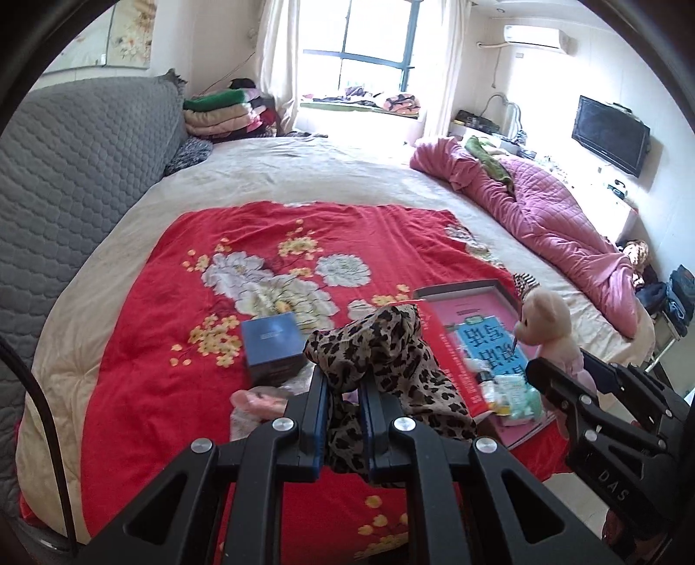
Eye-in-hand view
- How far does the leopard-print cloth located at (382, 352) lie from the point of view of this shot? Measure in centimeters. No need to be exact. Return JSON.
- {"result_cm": 10}
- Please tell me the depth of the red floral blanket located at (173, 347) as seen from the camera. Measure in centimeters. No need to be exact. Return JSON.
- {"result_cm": 34}
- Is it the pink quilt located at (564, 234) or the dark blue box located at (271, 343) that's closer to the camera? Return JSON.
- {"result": "dark blue box"}
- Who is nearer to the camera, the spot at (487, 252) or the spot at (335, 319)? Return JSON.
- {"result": "spot at (335, 319)"}
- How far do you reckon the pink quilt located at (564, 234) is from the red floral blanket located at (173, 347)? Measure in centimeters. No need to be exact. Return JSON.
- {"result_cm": 114}
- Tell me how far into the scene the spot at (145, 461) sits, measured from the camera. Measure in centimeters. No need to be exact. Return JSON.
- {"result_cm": 21}
